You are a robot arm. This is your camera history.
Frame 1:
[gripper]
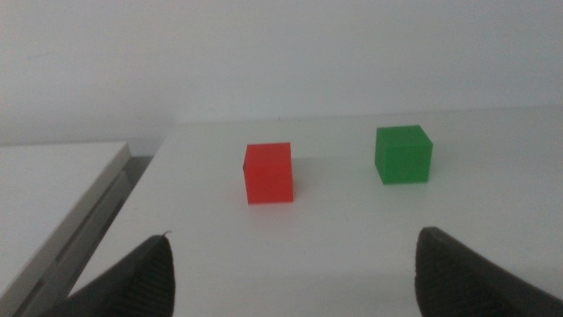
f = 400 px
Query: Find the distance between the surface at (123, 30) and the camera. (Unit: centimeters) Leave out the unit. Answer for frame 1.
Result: 57.9
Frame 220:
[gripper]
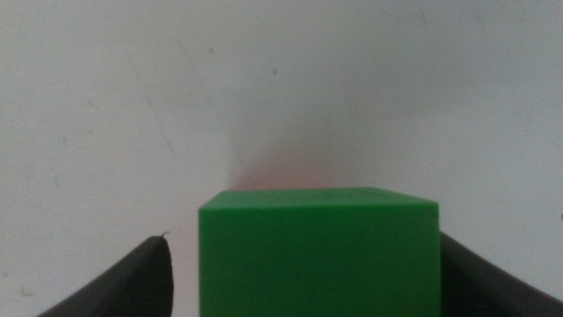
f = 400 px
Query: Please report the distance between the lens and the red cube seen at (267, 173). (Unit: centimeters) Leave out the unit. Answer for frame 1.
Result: 42.5
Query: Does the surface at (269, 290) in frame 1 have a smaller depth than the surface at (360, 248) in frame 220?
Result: No.
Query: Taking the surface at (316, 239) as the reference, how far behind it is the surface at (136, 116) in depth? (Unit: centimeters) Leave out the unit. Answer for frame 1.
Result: 26.8
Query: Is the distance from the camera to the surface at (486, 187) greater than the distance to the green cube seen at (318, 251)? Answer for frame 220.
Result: Yes.
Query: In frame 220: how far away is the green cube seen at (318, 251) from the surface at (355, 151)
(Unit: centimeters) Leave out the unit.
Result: 9.5
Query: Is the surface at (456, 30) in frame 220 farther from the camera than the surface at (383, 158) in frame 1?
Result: No.
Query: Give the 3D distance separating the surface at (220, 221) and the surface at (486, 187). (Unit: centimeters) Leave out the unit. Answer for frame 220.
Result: 13.8
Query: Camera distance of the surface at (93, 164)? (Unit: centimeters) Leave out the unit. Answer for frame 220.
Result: 17.6
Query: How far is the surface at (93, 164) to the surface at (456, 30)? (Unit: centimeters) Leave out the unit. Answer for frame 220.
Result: 17.1
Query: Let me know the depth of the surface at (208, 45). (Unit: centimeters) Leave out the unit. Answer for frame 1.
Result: 58.5
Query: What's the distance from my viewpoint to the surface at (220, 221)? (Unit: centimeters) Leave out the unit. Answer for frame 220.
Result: 8.9
